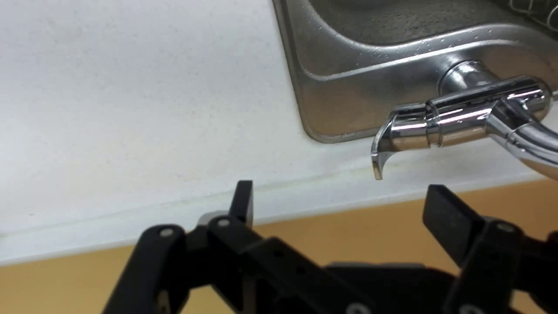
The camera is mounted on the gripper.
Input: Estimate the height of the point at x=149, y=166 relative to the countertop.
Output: Its height is 0.0 centimeters.
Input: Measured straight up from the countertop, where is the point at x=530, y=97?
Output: Its height is 6.2 centimeters.
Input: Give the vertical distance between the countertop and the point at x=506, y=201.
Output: Its height is 7.0 centimeters.
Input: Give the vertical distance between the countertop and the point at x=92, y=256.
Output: Its height is 6.0 centimeters.
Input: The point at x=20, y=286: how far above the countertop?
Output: Its height is 8.7 centimeters.
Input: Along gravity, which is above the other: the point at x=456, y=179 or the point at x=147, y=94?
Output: It's the point at x=456, y=179.
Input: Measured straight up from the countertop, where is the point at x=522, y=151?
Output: It's 11.4 centimeters up.
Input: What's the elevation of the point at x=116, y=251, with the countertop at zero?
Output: Its height is 6.0 centimeters.
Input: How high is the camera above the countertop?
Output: It's 31.9 centimeters up.
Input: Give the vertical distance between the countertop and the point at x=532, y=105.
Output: It's 6.6 centimeters up.
